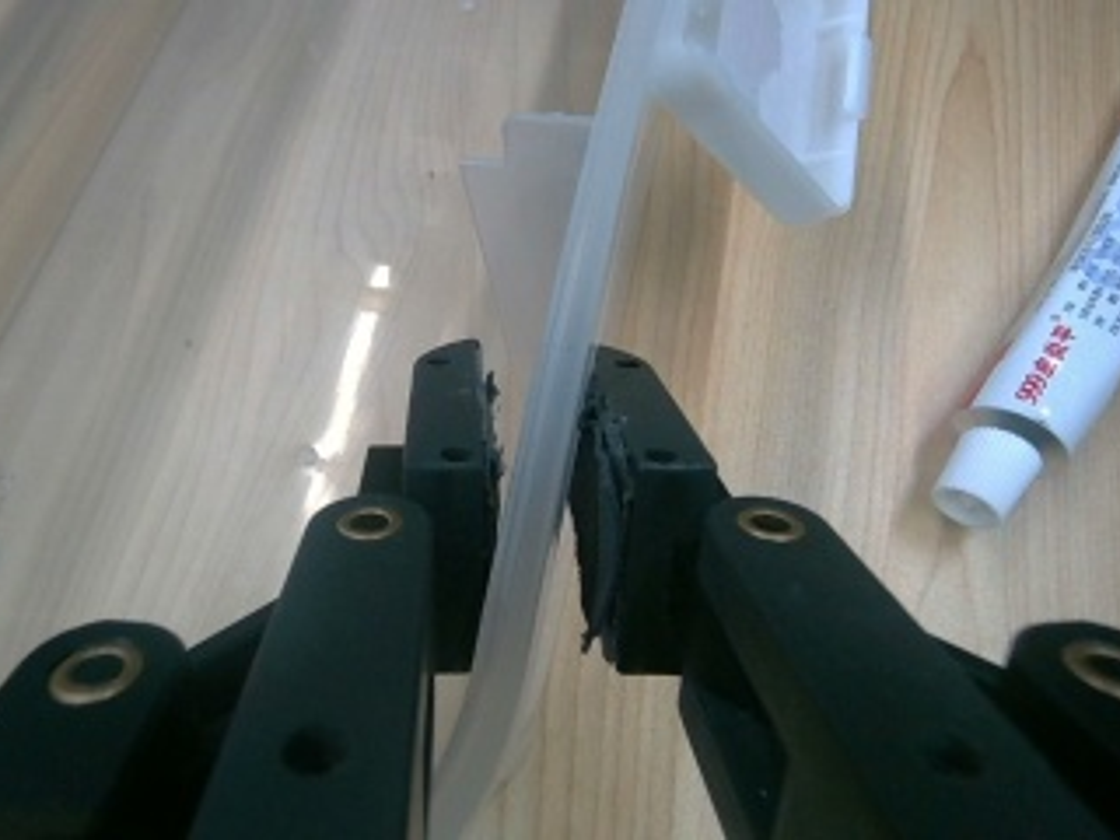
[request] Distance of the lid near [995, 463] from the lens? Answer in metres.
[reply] 0.15 metres
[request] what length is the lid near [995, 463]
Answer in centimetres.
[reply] 2 centimetres
